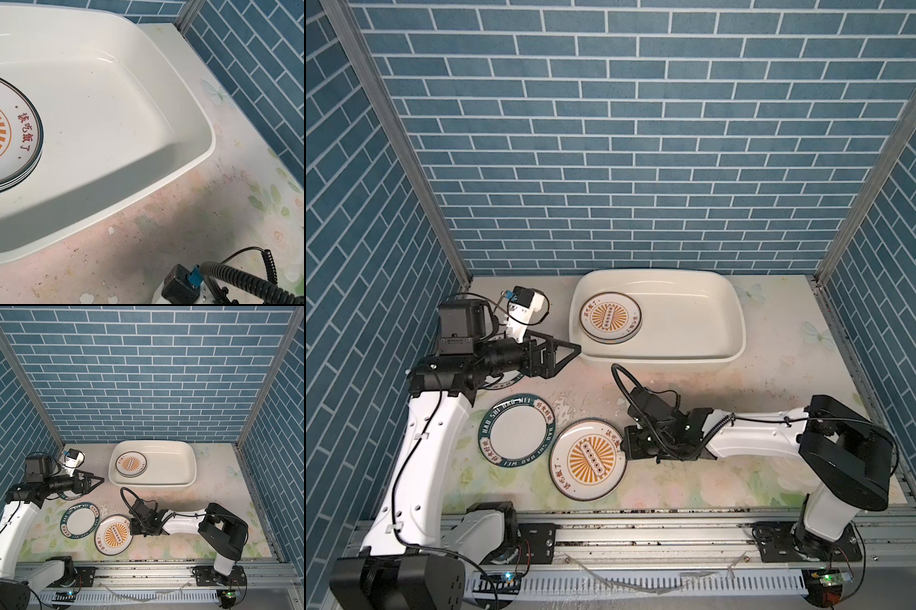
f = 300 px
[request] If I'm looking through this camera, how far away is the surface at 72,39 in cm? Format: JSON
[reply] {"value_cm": 55.6}
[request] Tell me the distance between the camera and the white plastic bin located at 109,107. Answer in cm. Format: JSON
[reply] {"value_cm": 56.5}
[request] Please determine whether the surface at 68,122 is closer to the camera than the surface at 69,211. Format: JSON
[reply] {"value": false}
